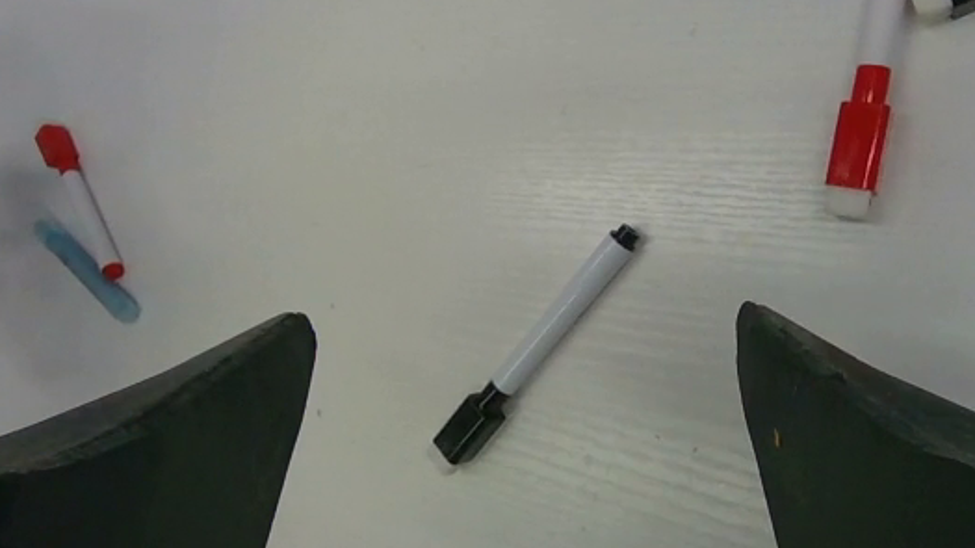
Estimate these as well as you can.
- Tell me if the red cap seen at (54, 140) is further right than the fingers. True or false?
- False.
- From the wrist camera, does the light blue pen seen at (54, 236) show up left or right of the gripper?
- Left.
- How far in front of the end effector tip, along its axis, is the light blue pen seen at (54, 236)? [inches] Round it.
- Roughly 7 inches.
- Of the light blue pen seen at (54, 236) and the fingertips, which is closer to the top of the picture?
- The light blue pen seen at (54, 236).
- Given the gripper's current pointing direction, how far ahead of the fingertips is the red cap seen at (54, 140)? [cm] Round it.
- Roughly 22 centimetres.
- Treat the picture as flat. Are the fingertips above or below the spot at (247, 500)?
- Above.
